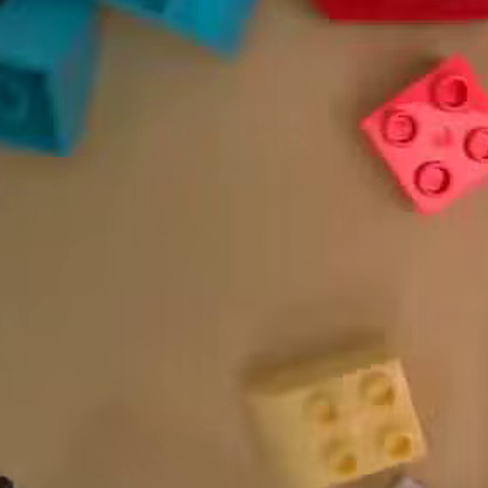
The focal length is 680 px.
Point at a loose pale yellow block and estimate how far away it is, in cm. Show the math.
Location: (340, 418)
Edge pixels: (264, 439), (411, 394)
Size in the image = √((411 − 264)² + (439 − 394)²) = 154 px
Actual size ≈ 4.6 cm
Distance from the camera = focal length × actual size / size in the image = 680 × 4.6 / 154 = 20.3 cm
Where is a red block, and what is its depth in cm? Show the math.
Location: (444, 133)
Edge pixels: (407, 87), (476, 186)
Size in the image = √((476 − 407)² + (186 − 87)²) = 121 px
Actual size ≈ 3.3 cm
Distance from the camera = focal length × actual size / size in the image = 680 × 3.3 / 121 = 18.5 cm
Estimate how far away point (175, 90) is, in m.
0.193
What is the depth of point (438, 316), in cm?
21.2
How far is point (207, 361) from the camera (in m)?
0.210
